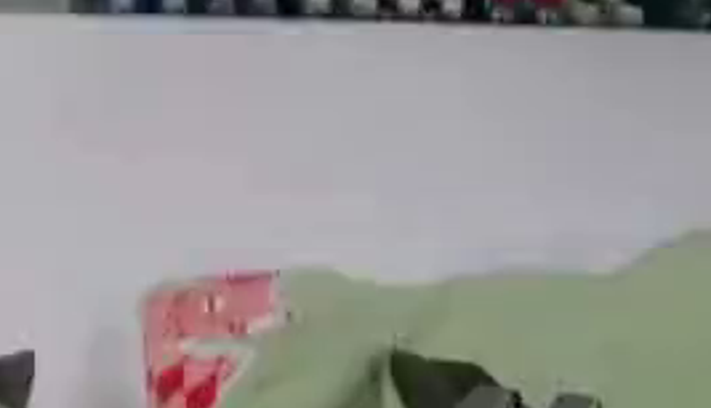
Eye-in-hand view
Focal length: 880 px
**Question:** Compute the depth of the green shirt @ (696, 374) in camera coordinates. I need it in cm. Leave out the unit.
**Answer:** 33.1

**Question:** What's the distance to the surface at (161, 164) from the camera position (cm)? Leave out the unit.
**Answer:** 40.0

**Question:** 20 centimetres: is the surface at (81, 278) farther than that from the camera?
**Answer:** Yes

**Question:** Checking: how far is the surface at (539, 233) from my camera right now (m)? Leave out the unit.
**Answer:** 0.398

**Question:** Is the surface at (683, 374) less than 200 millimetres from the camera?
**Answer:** No

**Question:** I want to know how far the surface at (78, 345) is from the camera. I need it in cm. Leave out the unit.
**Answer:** 28.3

